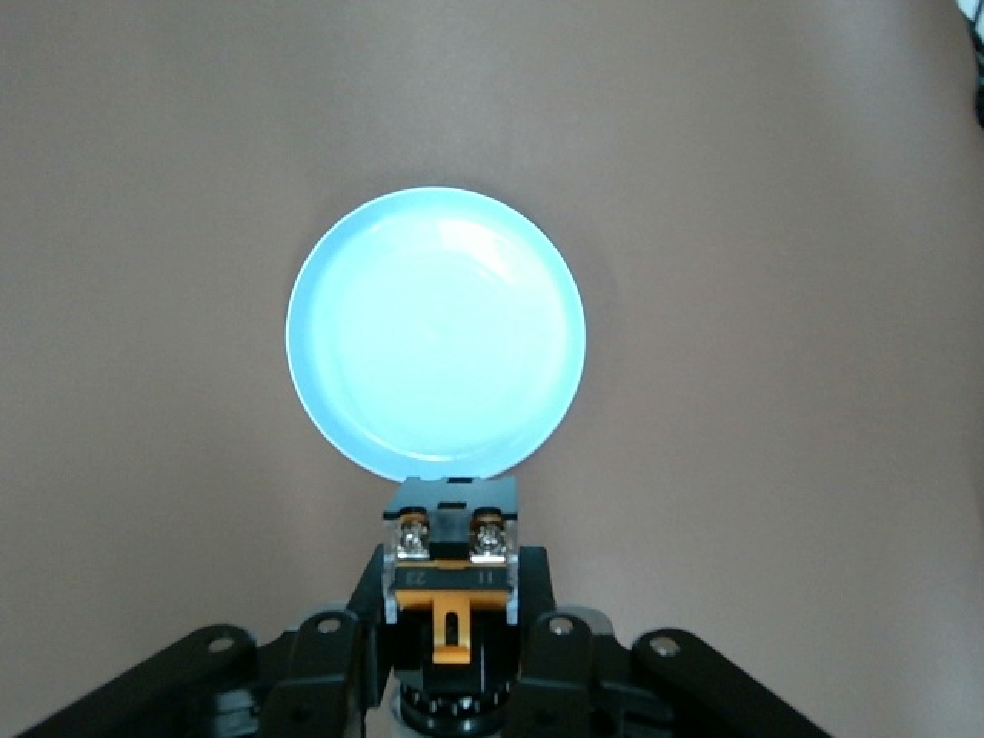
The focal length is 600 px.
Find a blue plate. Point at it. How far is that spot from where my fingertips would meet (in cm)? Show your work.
Where the fingertips would meet: pixel (459, 600), depth ~ 16.4 cm
Blue plate: pixel (434, 329), depth ~ 38.6 cm
Ahead = object depth - fingertip depth = 38.6 - 16.4 = 22.2 cm
Right of the fingertips ~ -3.0 cm
Down from the fingertips ~ -9.2 cm
Distance = sqrt(ahead**2 + right**2 + down**2) = sqrt(22.2**2 + (-3.0)**2 + (-9.2)**2) = 24.2 cm
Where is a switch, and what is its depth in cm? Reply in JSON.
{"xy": [449, 558], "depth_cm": 12.6}
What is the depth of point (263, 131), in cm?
37.3
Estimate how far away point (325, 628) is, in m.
0.12
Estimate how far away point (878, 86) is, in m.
0.39
